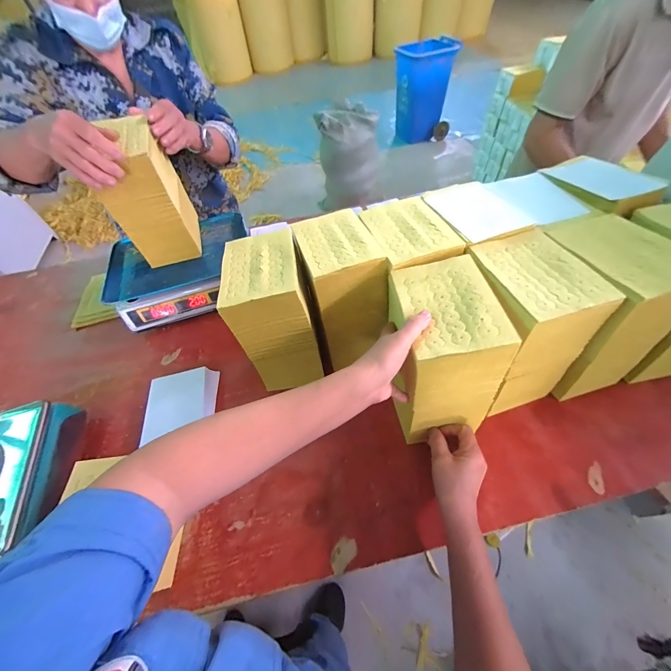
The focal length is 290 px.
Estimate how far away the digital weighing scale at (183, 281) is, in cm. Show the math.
Opposite edges: (106, 272), (246, 237)
Physical size ≈ 38.0 cm
Size in the image = √((246 - 106)² + (272 - 237)²) = 144 px
Distance from the camera = focal length · physical size / size in the image = 290 · 38.0 / 144 = 76.5 cm
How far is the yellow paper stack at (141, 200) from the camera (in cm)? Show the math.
Opposite edges: (105, 120), (177, 263)
Physical size ≈ 34.9 cm
Size in the image = √((177 - 105)² + (263 - 120)²) = 160 px
Distance from the camera = focal length · physical size / size in the image = 290 · 34.9 / 160 = 63.3 cm
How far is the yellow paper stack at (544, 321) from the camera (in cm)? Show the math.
Opposite edges: (536, 228), (536, 400)
Physical size ≈ 28.5 cm
Size in the image = 400 - 228 = 172 px
Distance from the camera = focal length · physical size / size in the image = 290 · 28.5 / 172 = 48.1 cm
